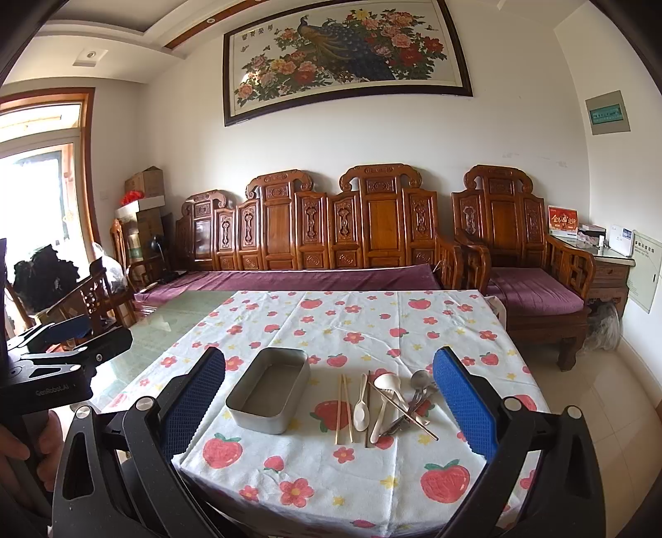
Input: depth from camera for the empty rectangular metal tin at column 269, row 390
In centimetres, please.
Output: Estimated at 51.6 cm.
Input: depth from camera for the point at column 255, row 342
In centimetres, please.
Output: Estimated at 70.4 cm.
Input: depth from camera for the larger white spoon at column 387, row 384
In centimetres, please.
Output: Estimated at 48.0 cm.
Input: depth from camera for the small white spoon at column 361, row 407
In centimetres, please.
Output: Estimated at 42.9 cm.
Input: depth from camera for the point at column 207, row 283
In centimetres, please.
Output: Estimated at 158.4 cm.
